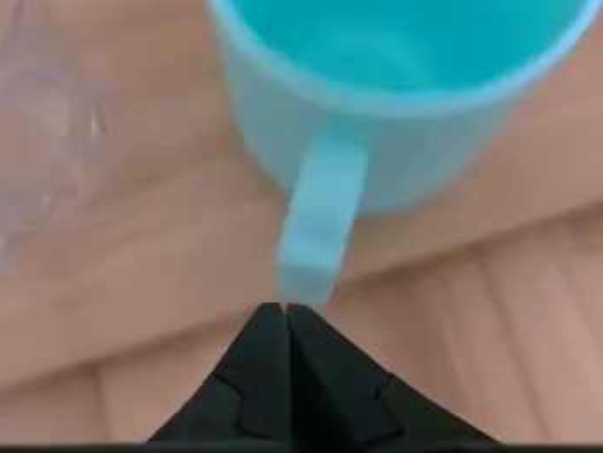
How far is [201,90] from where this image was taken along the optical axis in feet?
0.676

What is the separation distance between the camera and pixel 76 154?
199 millimetres

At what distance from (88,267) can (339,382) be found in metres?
0.140

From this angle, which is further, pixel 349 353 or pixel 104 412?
pixel 104 412

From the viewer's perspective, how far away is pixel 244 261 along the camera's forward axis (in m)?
0.192

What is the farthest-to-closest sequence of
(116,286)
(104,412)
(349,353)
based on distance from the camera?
(104,412)
(116,286)
(349,353)

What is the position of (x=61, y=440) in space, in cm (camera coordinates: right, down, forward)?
(-9.7, 8.6, 21.4)

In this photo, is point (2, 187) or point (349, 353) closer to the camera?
point (349, 353)

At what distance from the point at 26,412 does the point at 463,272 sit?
7.41 inches

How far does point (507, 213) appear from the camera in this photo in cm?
20.0

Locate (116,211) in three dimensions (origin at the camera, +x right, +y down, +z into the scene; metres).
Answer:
(-0.067, -0.005, 0.195)

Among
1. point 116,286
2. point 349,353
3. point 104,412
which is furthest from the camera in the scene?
point 104,412

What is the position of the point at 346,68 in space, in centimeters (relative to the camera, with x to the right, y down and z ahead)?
(1.5, -5.7, 20.4)

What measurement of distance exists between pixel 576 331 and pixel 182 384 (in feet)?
0.522

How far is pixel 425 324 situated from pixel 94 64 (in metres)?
0.166

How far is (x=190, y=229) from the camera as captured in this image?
194 millimetres

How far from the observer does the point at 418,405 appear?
2.72 inches

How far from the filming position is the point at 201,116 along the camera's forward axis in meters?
0.204

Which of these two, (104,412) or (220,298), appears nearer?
(220,298)

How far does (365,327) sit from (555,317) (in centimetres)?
7.6

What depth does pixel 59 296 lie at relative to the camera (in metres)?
0.187

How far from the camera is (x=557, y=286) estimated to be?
23.9cm

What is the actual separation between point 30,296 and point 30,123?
0.066 metres
